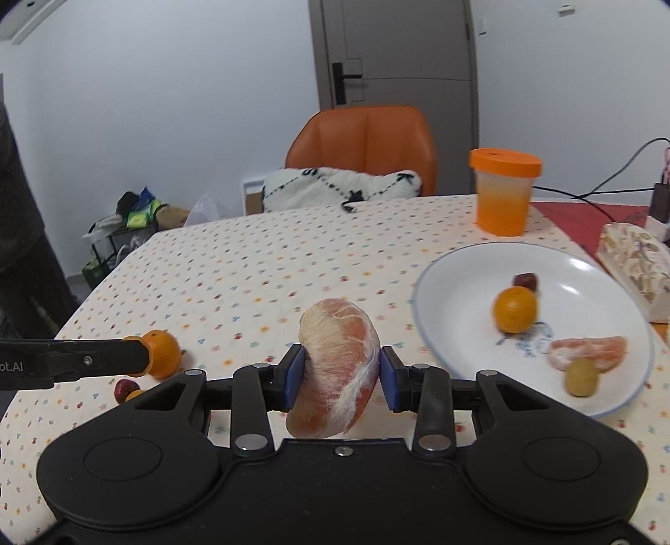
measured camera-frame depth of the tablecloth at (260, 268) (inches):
14.5
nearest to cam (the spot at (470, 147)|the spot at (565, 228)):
spot at (565, 228)
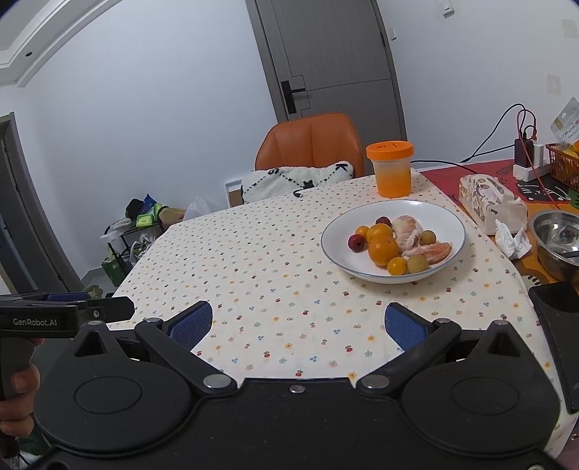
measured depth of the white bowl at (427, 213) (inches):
15.4
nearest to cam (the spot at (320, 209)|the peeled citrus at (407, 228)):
peeled citrus at (407, 228)
